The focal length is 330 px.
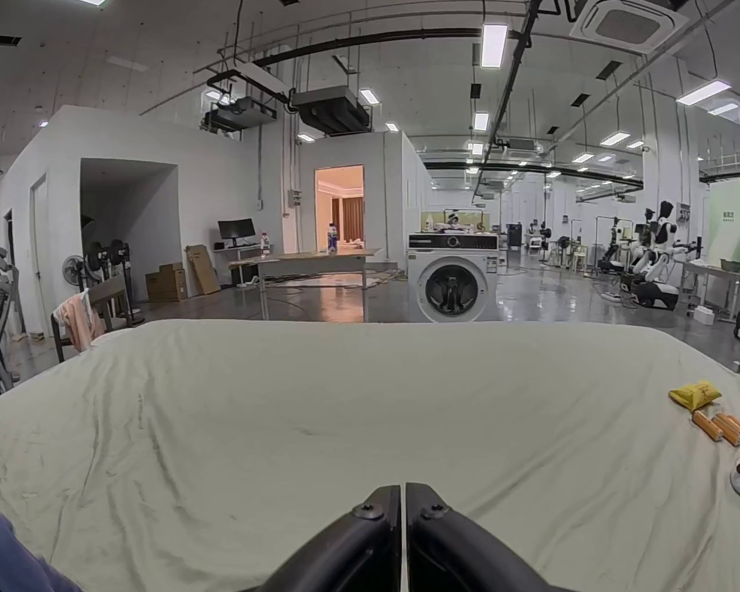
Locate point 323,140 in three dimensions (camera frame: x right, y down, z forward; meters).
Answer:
(-1.111, -3.520, 7.063)

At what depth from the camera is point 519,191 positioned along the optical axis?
7.248 meters

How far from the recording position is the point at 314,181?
728.1 centimetres

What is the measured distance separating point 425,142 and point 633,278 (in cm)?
633.0

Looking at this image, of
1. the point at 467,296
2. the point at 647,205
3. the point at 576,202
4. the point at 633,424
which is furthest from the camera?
the point at 576,202

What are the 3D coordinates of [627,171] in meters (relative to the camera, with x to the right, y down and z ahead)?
(6.552, -3.581, 6.644)

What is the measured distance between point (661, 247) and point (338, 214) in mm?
6452

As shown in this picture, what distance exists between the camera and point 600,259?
21.798 feet

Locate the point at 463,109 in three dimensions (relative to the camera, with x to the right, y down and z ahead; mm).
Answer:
(2358, -5149, 7992)

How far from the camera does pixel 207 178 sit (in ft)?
18.792

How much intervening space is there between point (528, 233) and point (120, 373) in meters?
7.960

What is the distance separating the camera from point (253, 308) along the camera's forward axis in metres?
4.352

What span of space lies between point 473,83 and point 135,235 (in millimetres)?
8600

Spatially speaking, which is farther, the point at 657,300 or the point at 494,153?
the point at 494,153

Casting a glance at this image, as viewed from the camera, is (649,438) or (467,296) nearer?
(649,438)

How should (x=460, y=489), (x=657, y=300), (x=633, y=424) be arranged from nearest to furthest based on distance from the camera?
1. (x=460, y=489)
2. (x=633, y=424)
3. (x=657, y=300)

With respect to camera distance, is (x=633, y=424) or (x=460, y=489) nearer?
(x=460, y=489)

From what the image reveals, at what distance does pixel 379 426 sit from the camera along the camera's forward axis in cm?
47.8

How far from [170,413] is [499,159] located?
28.381 feet

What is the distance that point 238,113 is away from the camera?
5588 mm

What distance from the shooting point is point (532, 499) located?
295 mm

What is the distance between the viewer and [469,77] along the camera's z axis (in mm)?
7335

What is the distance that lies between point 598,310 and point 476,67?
264.35 inches
